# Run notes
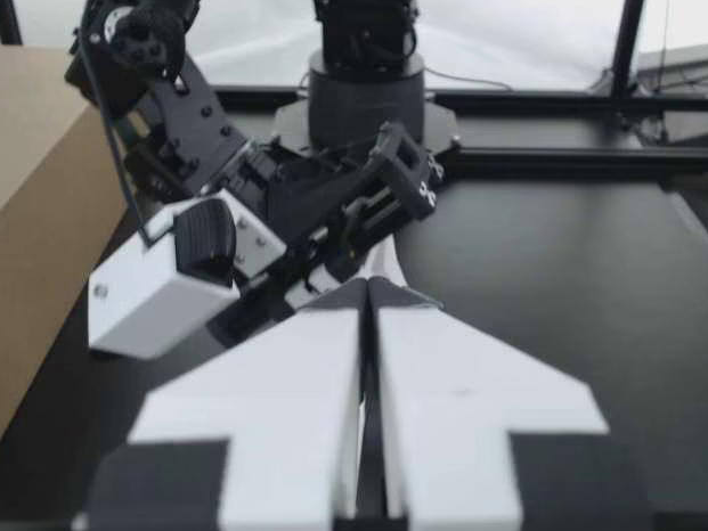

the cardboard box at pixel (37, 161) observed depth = 50.1 cm
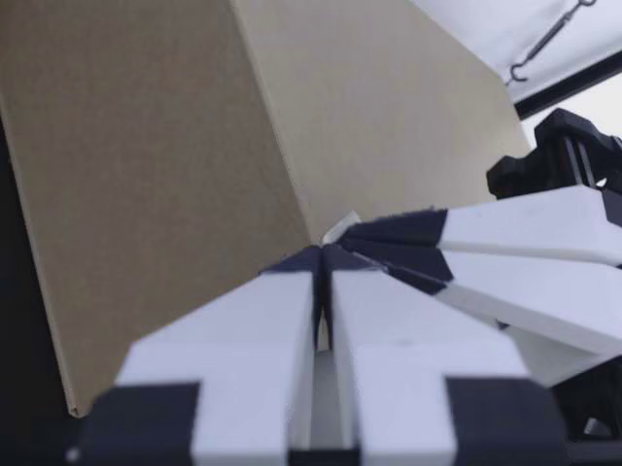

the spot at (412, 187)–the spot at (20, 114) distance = 15.9 cm
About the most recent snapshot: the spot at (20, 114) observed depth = 24.5 cm
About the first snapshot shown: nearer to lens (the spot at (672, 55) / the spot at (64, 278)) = The spot at (64, 278)
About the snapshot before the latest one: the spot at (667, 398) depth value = 48.3 cm
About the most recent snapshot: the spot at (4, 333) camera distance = 22.0 cm
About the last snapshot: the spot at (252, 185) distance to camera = 18.5 cm
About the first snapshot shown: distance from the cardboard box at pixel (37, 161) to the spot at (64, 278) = 9.4 cm
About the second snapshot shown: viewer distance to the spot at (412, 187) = 25.6 cm
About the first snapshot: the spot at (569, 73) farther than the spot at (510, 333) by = 44.4 cm
